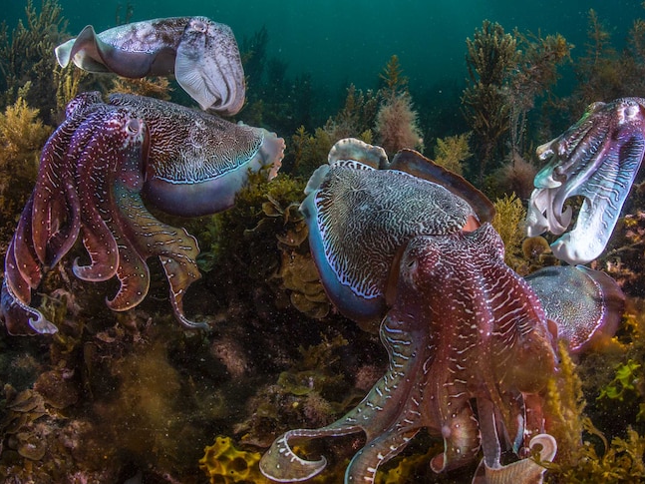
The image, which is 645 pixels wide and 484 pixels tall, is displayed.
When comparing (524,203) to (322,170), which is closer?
(322,170)

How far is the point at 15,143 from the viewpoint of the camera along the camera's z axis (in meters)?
5.65

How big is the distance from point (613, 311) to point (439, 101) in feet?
55.2

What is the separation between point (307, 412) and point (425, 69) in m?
53.9

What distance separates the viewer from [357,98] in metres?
11.4

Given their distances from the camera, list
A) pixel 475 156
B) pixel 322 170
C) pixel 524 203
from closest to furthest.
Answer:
pixel 322 170
pixel 524 203
pixel 475 156

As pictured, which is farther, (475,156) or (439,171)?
(475,156)

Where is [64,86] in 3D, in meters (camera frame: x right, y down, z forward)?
(-4.91, -2.98, 9.19)

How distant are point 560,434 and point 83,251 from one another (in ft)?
10.7

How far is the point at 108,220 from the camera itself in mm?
2773

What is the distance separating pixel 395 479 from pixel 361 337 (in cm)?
87

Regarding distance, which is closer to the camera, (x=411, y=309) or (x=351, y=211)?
(x=411, y=309)

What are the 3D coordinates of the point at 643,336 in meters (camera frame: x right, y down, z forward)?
(2.25, 0.66, 3.01)

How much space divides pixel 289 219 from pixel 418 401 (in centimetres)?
149

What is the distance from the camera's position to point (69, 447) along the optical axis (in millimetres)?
2898

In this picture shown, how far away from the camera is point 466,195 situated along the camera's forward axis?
2754mm

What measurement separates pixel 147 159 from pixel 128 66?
952 mm

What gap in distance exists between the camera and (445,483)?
2213 mm

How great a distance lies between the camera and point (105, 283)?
318cm

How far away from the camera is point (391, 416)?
2.01m

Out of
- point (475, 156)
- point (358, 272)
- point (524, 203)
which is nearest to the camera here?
point (358, 272)

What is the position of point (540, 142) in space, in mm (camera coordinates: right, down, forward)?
(5400, -2465, 10807)

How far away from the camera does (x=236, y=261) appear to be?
3.27 m
